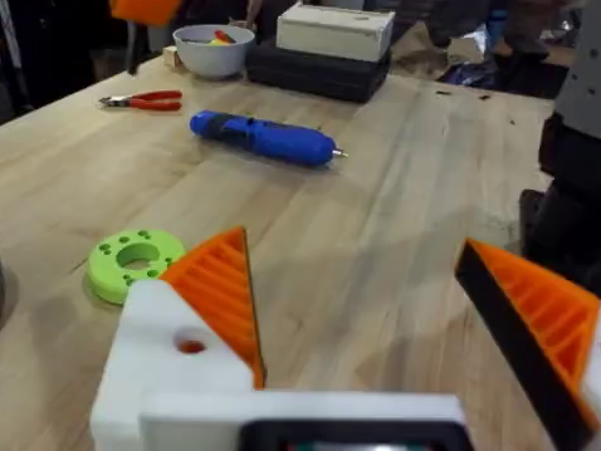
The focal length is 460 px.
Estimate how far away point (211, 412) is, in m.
0.10
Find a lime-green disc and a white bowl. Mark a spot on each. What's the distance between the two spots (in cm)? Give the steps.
Lime-green disc: at (133, 255), depth: about 42.9 cm
White bowl: at (215, 62), depth: about 82.7 cm
Offset across the image: about 33.1 cm
Depth offset = 82.7 - 42.9 = 39.8 cm
Straight-line distance = sqrt(offset across the image^2 + depth offset^2) = sqrt(33.1^2 + 39.8^2) = 51.8 cm
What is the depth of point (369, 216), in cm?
51.0
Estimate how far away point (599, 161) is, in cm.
35.8
